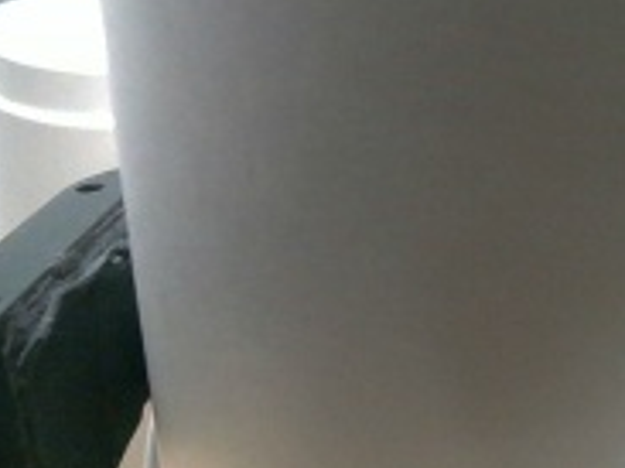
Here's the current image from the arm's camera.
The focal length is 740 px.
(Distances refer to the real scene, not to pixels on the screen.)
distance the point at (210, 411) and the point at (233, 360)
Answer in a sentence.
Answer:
The Euclidean distance from the point at (210, 411) to the point at (233, 360) measures 0.9 centimeters.
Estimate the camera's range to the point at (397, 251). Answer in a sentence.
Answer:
From the look of it, the point at (397, 251) is 4.7 centimeters from the camera.
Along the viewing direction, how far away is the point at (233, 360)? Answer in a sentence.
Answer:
The point at (233, 360) appears at a camera distance of 5.9 centimeters.
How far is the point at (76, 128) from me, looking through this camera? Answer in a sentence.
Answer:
From where the picture was taken, the point at (76, 128) is about 18.5 centimeters away.
